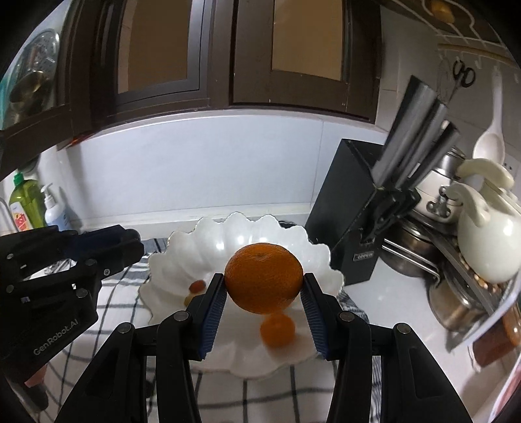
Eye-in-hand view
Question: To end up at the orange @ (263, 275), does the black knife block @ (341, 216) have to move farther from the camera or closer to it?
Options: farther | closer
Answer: closer

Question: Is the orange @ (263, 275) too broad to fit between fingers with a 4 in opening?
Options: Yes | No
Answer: No

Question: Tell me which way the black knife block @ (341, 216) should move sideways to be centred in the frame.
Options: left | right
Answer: left

